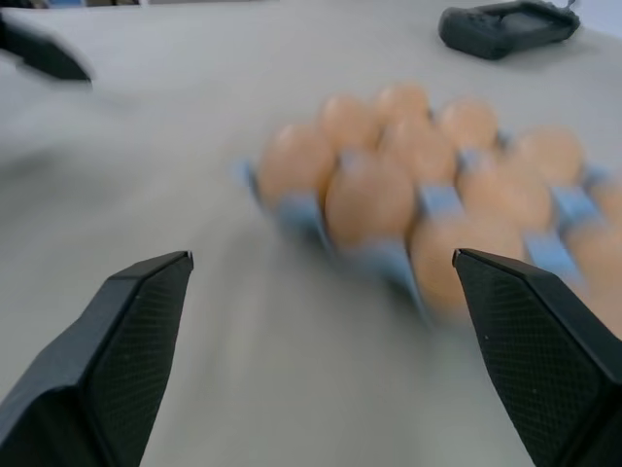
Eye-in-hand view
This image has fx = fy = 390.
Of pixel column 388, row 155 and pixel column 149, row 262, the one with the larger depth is pixel column 388, row 155.
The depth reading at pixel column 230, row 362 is 6 in.
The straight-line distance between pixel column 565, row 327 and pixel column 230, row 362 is 5 in.
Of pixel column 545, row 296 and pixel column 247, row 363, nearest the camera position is pixel column 545, row 296.
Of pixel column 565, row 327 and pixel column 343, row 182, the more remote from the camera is pixel column 343, row 182.
